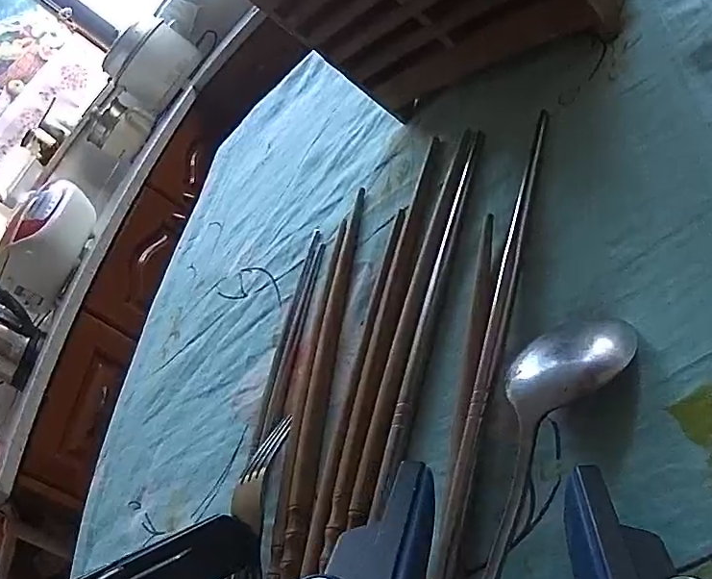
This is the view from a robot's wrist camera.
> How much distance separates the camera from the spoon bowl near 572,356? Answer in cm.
13.3cm
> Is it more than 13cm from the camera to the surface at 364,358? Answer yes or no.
Yes
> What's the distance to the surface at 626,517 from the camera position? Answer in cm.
10.9cm
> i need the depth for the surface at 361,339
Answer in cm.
22.3cm
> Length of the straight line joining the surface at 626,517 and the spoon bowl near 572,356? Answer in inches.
1.6in
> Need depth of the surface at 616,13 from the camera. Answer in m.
0.211m
